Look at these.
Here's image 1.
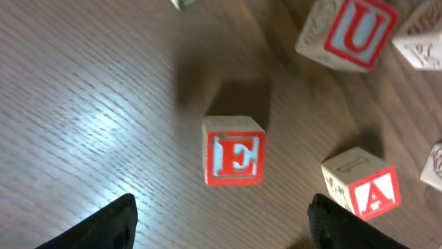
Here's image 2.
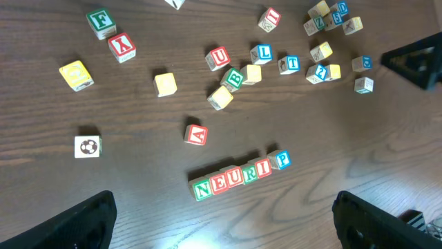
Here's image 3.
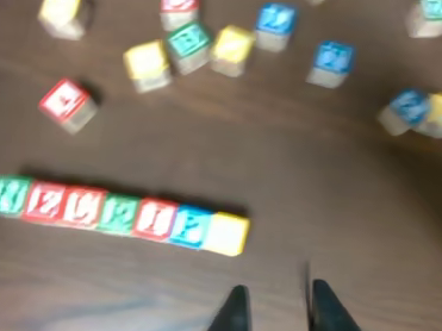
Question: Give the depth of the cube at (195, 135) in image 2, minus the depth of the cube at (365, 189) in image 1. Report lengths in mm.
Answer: 243 millimetres

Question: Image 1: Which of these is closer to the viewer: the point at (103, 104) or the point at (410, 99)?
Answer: the point at (103, 104)

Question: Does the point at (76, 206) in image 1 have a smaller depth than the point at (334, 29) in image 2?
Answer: yes

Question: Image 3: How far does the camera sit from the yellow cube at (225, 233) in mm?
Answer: 329 millimetres

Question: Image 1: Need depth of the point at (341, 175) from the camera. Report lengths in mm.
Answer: 140 millimetres

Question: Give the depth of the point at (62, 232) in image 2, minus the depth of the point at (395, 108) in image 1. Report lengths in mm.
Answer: -86 millimetres

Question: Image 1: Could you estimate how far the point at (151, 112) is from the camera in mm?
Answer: 135 millimetres

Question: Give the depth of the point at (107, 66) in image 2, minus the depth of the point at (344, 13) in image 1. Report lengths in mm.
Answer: 258 millimetres

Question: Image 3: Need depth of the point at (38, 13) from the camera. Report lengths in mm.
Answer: 425 millimetres

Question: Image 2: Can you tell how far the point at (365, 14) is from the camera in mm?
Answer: 611 millimetres

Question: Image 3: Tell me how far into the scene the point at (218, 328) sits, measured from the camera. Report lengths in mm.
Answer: 73 millimetres

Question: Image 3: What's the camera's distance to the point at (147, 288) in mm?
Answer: 349 millimetres

